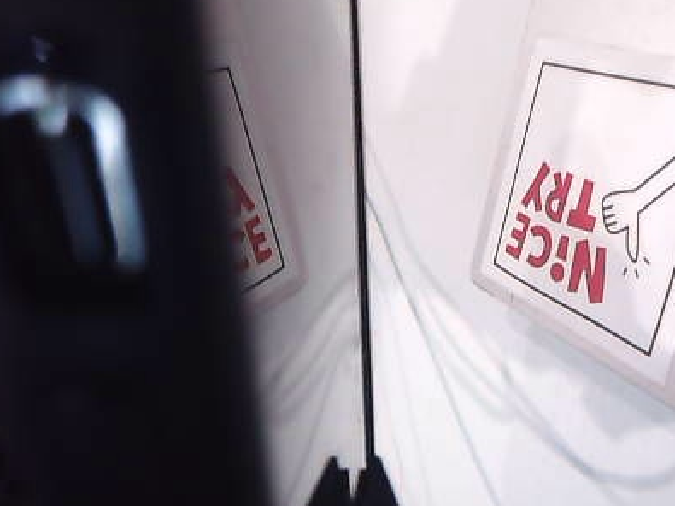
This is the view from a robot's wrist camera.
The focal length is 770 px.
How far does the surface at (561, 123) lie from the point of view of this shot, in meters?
Close to 0.256m.
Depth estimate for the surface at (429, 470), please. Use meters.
It's 0.346m away.
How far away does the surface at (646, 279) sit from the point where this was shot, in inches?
About 8.8in.
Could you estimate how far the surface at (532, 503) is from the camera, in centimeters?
It's roughly 28.6cm from the lens.
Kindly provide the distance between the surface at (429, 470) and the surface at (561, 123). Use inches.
Around 6.6in.
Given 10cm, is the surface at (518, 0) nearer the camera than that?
no
